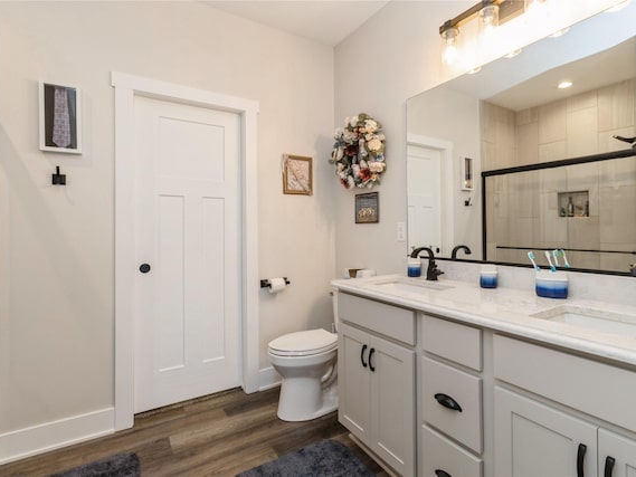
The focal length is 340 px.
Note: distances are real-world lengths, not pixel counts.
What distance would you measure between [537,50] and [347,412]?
6.72 feet

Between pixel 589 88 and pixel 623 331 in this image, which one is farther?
pixel 589 88

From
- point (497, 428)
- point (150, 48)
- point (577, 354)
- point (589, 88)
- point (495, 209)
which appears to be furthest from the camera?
point (150, 48)

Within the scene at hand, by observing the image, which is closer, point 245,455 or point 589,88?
point 589,88

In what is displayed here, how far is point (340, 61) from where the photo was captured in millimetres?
2832

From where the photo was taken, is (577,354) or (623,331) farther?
(623,331)

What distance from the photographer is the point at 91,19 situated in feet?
6.66

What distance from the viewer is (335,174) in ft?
9.39

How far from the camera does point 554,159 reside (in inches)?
57.5

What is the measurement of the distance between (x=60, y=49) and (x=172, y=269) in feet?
4.63

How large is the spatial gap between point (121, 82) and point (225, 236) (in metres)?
1.14

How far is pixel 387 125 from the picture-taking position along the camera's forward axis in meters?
2.34

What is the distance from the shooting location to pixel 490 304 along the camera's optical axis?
4.20 ft

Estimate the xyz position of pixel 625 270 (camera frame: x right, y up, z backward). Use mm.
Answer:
(1187, -125, -1246)

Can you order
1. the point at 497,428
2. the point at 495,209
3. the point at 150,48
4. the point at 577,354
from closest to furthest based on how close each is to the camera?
the point at 577,354 < the point at 497,428 < the point at 495,209 < the point at 150,48

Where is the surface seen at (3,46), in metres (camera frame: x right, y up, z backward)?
(-1.64, 1.01, -1.83)

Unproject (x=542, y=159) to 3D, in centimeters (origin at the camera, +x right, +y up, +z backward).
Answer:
(104, 37, -150)

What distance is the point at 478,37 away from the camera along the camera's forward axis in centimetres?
178

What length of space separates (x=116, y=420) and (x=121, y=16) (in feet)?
8.03

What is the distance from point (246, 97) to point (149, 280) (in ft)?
4.81

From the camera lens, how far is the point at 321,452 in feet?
5.79

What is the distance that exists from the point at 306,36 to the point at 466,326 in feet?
8.46

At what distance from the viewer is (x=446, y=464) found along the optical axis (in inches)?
49.7
